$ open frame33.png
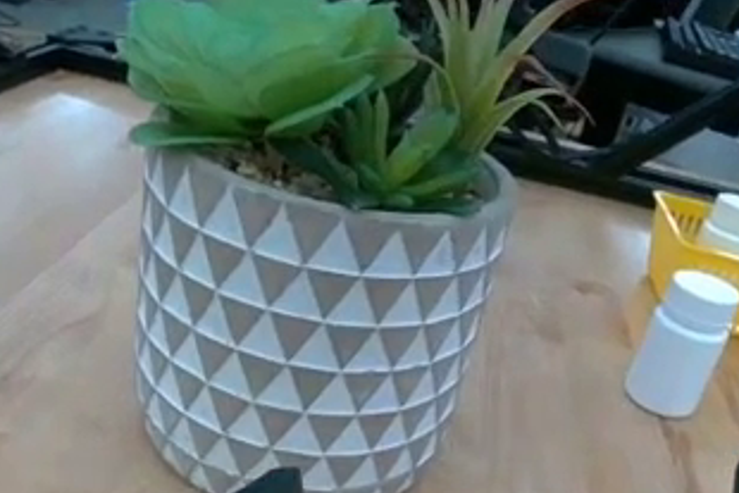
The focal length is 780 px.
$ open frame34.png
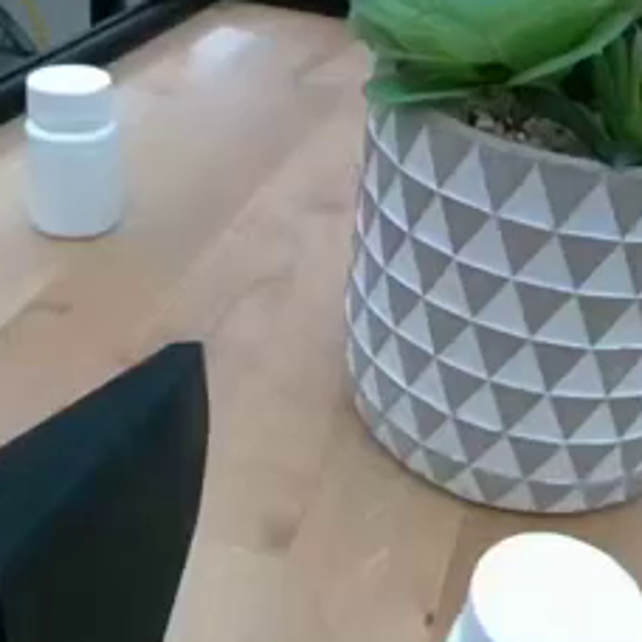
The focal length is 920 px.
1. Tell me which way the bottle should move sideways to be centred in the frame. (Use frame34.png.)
right
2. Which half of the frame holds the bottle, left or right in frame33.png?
right
